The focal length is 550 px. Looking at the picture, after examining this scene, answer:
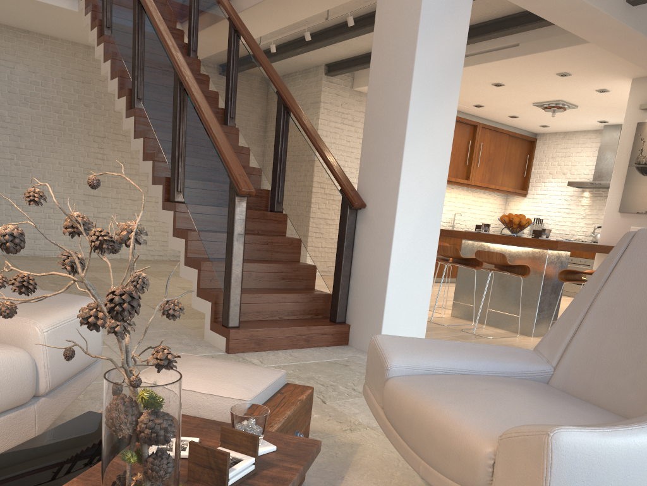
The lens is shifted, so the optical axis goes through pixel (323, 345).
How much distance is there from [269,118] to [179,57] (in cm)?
93

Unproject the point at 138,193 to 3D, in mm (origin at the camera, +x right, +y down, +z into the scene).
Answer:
(-2788, -2298, 8311)

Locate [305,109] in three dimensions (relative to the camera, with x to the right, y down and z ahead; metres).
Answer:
(-0.27, -3.55, 8.31)

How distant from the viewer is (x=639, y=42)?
5.02 meters

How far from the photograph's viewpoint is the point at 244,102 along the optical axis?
513cm

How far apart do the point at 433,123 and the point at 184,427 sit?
3.05 metres

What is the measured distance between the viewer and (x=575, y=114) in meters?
8.48

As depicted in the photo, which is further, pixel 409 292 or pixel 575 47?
pixel 575 47

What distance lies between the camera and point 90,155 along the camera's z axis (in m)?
7.81

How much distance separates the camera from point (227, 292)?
358 centimetres

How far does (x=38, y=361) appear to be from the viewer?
1.93 metres

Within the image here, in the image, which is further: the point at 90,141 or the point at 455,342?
the point at 90,141

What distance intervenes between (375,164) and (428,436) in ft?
8.80

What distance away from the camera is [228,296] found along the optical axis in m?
3.56

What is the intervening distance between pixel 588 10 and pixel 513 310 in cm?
256

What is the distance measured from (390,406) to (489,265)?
4.16m

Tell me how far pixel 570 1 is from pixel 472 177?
5.29m

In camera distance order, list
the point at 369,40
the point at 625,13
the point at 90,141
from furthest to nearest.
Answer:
1. the point at 90,141
2. the point at 369,40
3. the point at 625,13

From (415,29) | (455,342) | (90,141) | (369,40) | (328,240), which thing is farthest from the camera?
(90,141)

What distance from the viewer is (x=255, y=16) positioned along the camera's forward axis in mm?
5692

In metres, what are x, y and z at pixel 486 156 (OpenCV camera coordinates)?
(2.86, -3.32, 9.68)

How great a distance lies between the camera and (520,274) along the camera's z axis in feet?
16.7
